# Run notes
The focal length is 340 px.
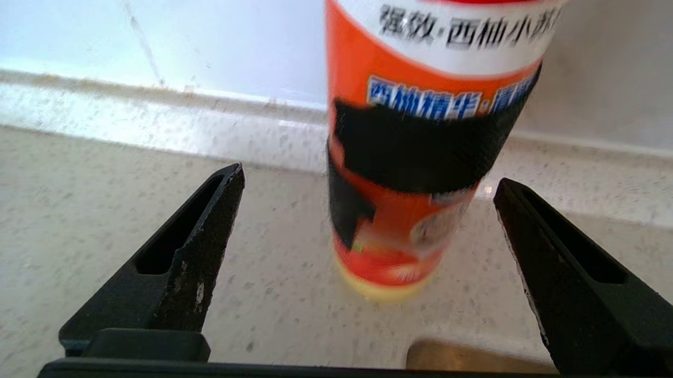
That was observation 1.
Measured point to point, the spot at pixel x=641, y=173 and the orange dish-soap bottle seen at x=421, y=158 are 18 cm apart.
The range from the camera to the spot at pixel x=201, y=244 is 9 cm.
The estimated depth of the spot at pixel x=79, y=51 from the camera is 23 cm.
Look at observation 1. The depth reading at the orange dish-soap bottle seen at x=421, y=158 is 9 cm.
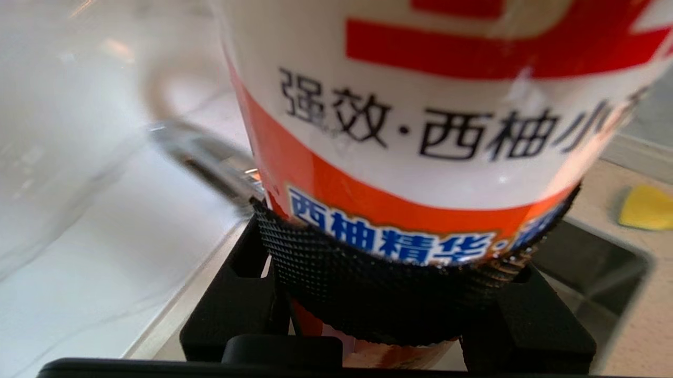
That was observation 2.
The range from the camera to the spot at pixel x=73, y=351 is 47 cm.
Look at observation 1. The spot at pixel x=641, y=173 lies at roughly 20 cm from the camera.
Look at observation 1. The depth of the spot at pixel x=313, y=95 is 22 cm.
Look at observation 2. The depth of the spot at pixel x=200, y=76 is 43 cm.
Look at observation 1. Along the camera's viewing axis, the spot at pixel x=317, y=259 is 20 cm out.
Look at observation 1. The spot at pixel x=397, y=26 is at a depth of 7 cm.
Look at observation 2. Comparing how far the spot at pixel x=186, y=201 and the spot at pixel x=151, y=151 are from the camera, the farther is the spot at pixel x=186, y=201.
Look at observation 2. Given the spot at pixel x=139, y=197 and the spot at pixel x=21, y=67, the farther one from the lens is the spot at pixel x=139, y=197.
